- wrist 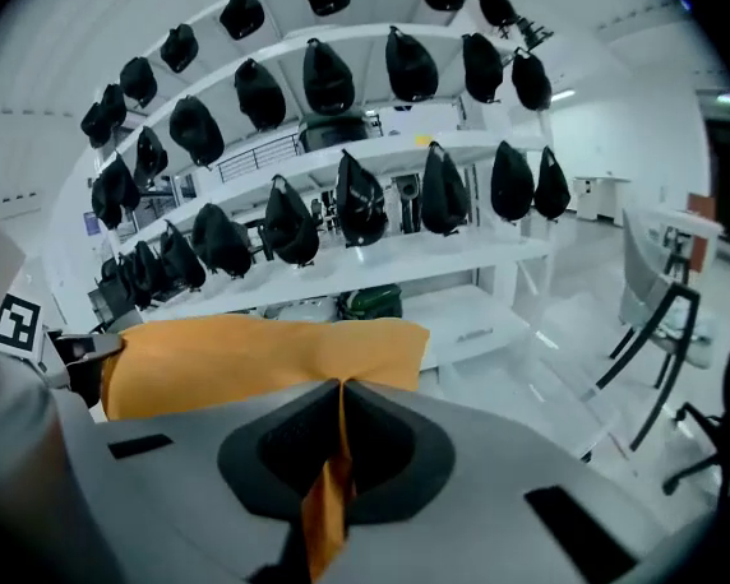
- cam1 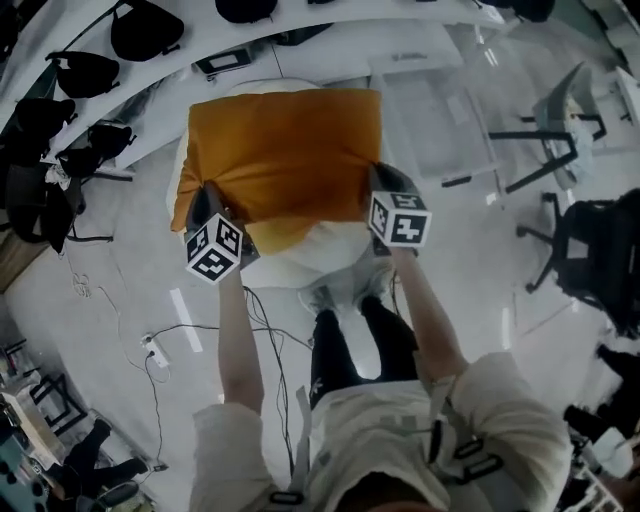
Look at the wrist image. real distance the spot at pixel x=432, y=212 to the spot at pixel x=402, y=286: 83.1cm.
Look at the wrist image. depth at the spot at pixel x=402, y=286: 132.5cm.
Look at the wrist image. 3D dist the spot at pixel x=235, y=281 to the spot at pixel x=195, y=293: 22.3cm.
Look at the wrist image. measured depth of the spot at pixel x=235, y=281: 81.3cm.
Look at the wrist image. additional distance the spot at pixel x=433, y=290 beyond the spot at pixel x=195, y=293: 60.9cm.
